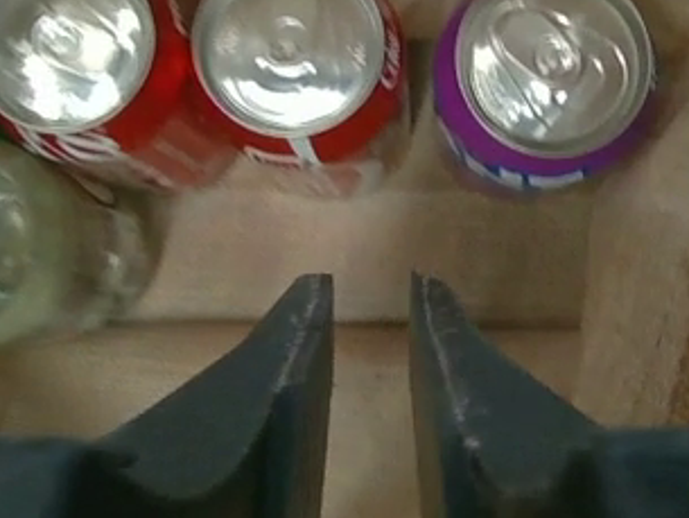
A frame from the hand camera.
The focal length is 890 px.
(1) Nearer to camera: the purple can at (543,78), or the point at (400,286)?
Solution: the purple can at (543,78)
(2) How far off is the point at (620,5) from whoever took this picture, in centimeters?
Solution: 23.5 centimeters
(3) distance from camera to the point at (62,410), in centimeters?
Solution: 35.2 centimeters
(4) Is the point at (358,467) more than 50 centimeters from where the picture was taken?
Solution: no
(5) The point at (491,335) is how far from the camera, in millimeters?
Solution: 344 millimeters
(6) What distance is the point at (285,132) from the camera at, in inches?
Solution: 9.8 inches
